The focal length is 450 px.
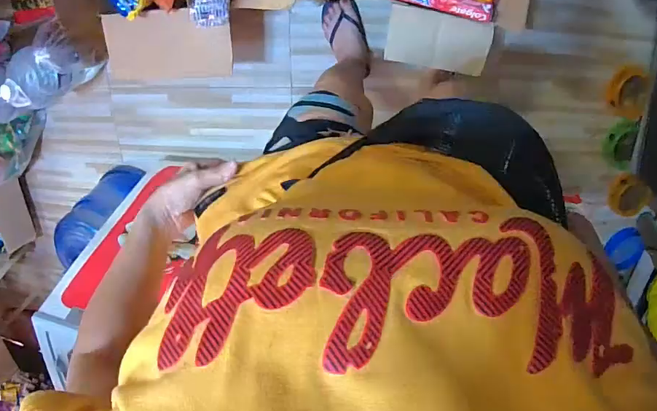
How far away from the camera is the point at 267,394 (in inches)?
6.44

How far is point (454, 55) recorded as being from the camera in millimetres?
870

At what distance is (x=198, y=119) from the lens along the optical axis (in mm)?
1305

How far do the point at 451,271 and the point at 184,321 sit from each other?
0.123 meters

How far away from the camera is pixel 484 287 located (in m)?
0.194

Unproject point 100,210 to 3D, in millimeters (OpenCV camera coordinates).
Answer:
(-696, 38, 1248)

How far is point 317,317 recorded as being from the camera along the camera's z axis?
0.182 metres

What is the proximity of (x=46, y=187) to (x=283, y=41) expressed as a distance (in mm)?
1081

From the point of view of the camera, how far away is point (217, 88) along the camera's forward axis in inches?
49.24

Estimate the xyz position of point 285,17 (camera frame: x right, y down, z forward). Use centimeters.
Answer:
(-11.9, -49.4, 110.6)

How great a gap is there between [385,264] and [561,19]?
1.173 meters

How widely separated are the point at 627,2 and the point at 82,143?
173.9 centimetres

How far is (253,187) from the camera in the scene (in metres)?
0.457

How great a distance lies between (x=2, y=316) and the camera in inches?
69.22

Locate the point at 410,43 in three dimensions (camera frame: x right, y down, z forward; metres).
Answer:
(0.168, -0.330, 0.862)

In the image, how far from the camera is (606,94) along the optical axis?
114.0 cm

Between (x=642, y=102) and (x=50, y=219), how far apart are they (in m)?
2.180
